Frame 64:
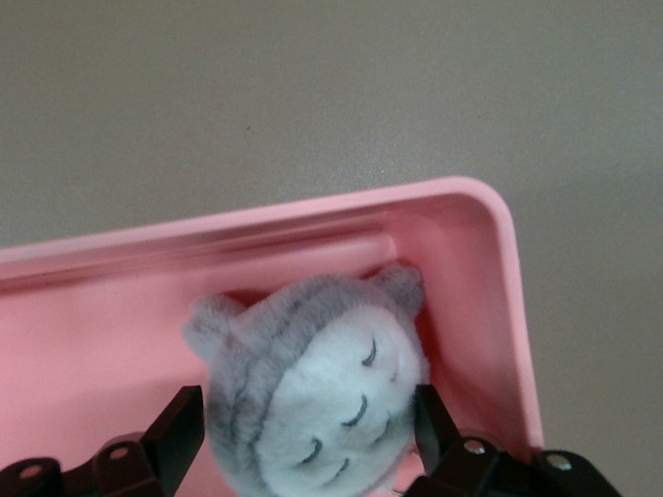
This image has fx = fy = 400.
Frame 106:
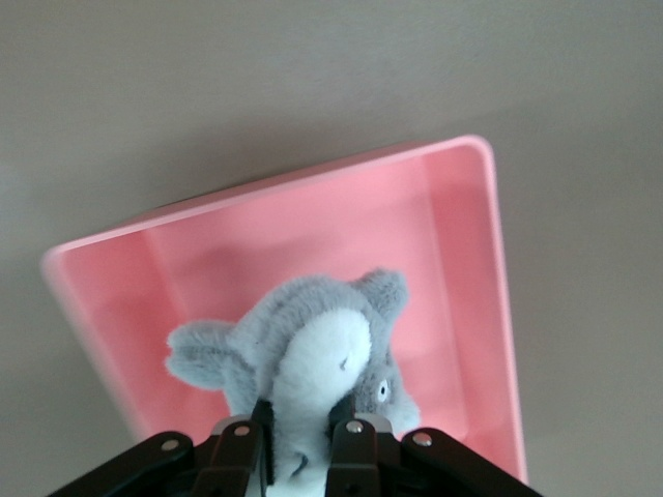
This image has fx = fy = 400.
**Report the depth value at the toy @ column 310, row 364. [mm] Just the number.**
131

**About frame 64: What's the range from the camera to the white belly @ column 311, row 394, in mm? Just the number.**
128

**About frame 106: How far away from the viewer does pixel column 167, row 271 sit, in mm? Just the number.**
317

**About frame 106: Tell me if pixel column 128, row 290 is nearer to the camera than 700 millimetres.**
yes

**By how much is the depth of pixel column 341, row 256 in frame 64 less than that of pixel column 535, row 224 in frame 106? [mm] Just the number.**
131

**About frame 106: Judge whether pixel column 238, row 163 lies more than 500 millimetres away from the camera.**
no

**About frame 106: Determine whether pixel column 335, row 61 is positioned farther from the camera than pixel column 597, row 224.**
no

